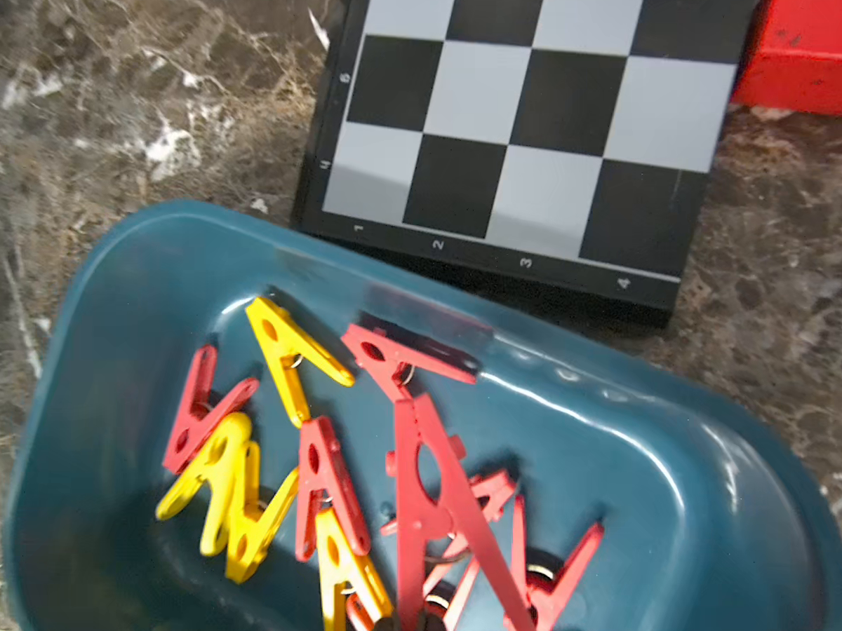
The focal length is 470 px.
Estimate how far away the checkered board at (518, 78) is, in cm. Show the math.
Physical size ≈ 13.8 cm
Edge pixels: (337, 39), (721, 123)
Size in pixels = √((721 − 337)² + (123 − 39)²) = 393 px
Depth = focal length × physical size / size in pixels = 470 × 13.8 / 393 = 16.5 cm
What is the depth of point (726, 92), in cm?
14.7
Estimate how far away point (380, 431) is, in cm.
20.2
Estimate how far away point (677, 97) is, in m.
0.15
